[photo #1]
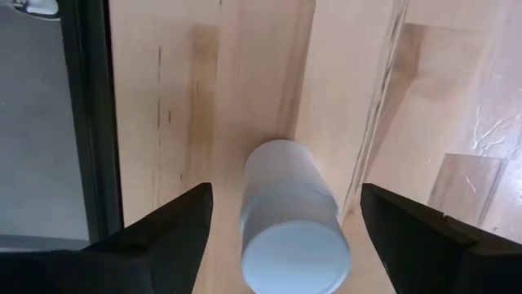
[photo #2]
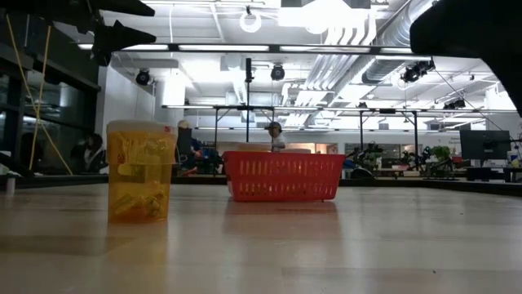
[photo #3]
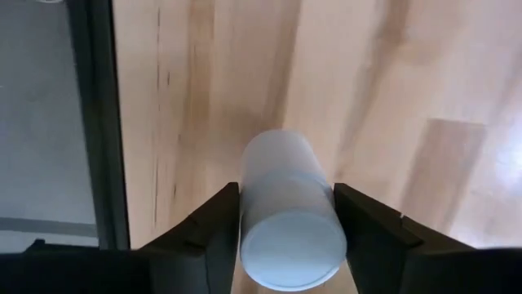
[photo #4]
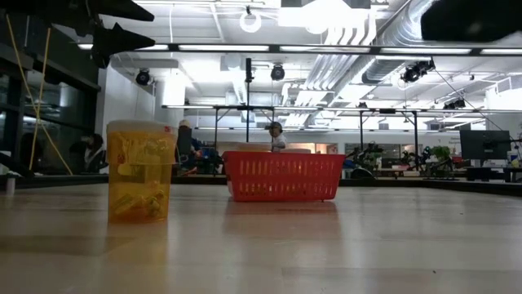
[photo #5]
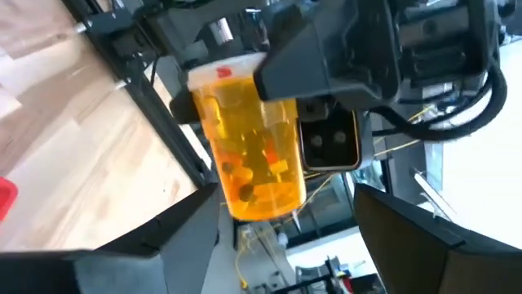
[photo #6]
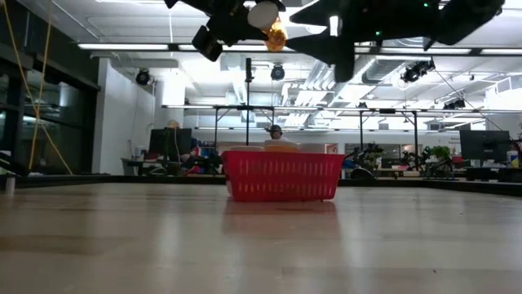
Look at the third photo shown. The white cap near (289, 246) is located 3 centimetres from the end effector's fingertips.
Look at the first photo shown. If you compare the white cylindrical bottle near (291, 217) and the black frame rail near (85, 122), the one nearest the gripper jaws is the white cylindrical bottle.
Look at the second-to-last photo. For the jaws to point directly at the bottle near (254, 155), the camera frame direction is up.
